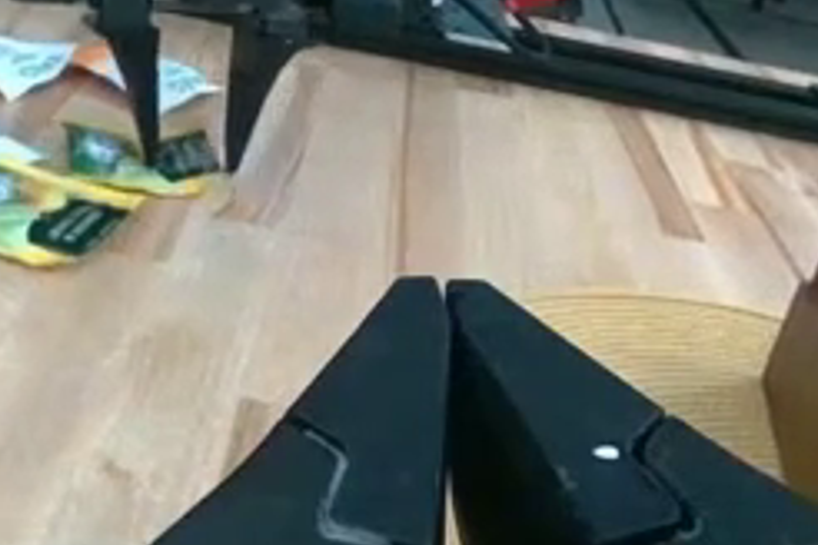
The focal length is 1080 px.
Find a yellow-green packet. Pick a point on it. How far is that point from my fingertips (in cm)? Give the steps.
Where the fingertips would meet: at (467, 337), depth ≈ 10.9 cm
Yellow-green packet: at (111, 164), depth ≈ 52.0 cm
Forward = object depth - fingertip depth = 52.0 - 10.9 = 41.1 cm
Right of the fingertips ≈ -13.2 cm
Down from the fingertips ≈ -1.3 cm
Straight-line distance = sqrt(forward^2 + right^2 + down^2) = sqrt(41.1^2 + (-13.2)^2 + (-1.3)^2) = 43.2 cm
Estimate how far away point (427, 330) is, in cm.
9.1
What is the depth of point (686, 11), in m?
3.674
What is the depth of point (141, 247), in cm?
46.2
